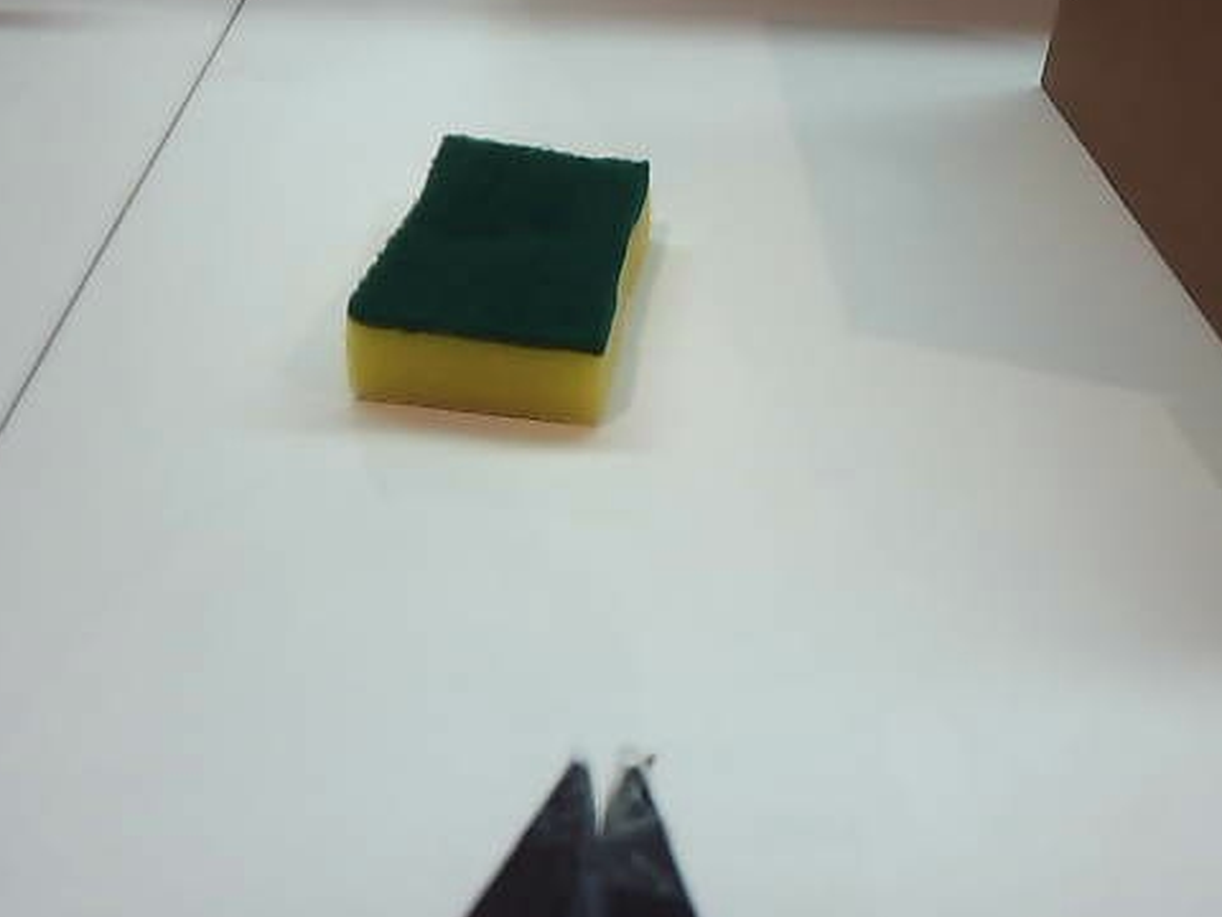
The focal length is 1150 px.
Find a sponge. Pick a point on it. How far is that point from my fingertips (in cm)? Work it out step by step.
Where the fingertips would meet: at (601, 813), depth ≈ 9.5 cm
Sponge: at (484, 309), depth ≈ 31.3 cm
Forward = object depth - fingertip depth = 31.3 - 9.5 = 21.8 cm
Right of the fingertips ≈ -5.3 cm
Down from the fingertips ≈ -4.9 cm
Total distance = √(forward² + right² + down²) = √(21.8² + (-5.3)² + (-4.9)²) = 23.0 cm
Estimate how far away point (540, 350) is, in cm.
30.7
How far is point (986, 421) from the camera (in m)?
0.34
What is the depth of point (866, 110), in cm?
49.7
